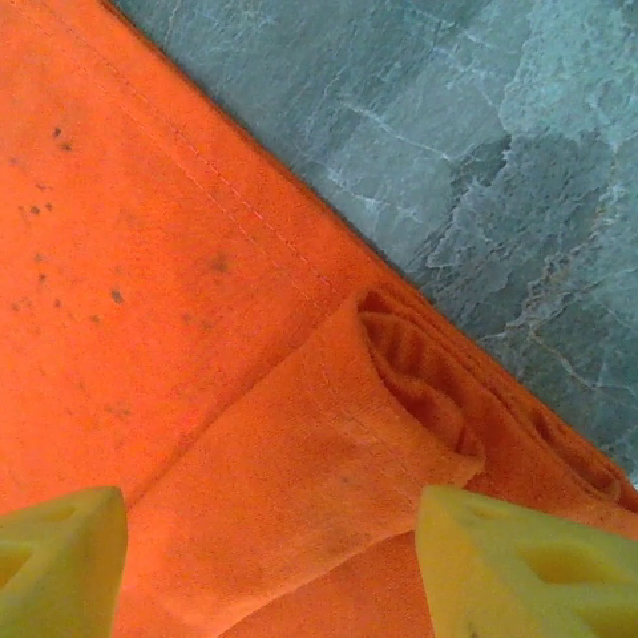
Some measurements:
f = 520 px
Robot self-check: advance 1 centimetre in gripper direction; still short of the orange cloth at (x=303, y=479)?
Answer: yes
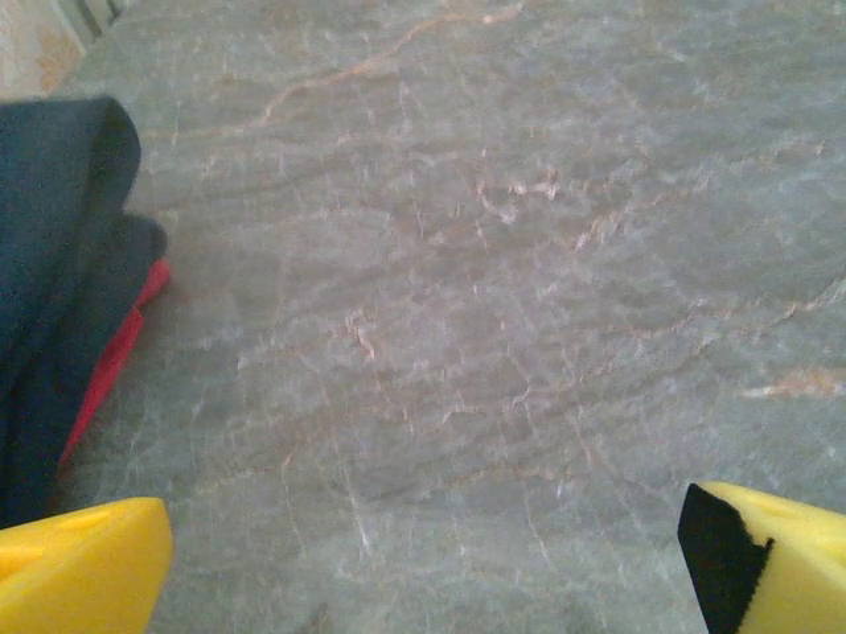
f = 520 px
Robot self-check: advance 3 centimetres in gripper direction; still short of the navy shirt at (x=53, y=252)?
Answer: yes
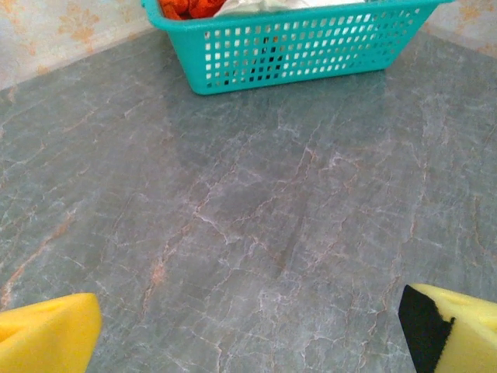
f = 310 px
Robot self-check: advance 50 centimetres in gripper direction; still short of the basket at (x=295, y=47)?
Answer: no
